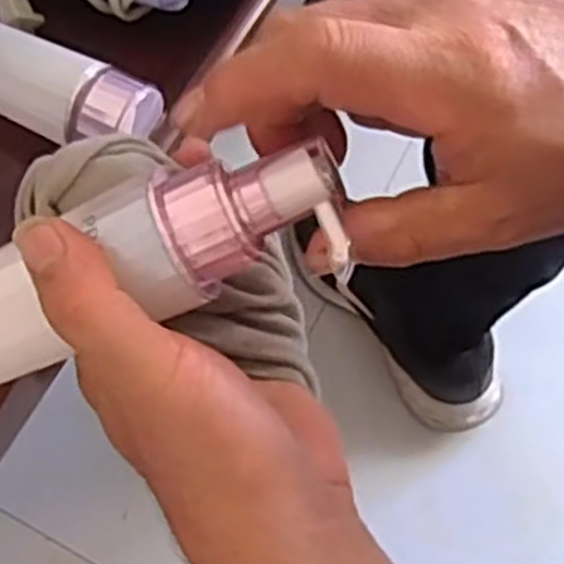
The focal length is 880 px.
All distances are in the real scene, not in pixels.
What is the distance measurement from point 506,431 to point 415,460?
0.092 metres

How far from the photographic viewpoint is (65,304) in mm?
256

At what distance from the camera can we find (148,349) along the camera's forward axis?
0.850ft

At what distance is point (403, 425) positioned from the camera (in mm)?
915

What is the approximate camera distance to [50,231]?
0.261 metres

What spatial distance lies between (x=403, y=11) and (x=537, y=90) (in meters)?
0.046

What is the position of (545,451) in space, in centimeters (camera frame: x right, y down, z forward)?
(25.2, 16.4, 88.6)

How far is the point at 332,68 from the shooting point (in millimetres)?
247

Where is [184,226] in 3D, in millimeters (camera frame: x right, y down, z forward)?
(-31, -17, 271)

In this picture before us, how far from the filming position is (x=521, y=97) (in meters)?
0.258

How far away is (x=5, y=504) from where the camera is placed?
0.838m

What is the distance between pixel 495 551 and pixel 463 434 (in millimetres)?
114

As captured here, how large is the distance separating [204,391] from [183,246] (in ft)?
0.151

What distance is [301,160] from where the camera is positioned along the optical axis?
274mm

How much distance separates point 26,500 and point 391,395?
38.7cm

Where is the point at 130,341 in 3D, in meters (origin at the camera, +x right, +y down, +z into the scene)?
(-0.045, 0.018, 0.257)

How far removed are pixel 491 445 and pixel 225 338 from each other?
630 millimetres

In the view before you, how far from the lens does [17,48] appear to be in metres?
0.482
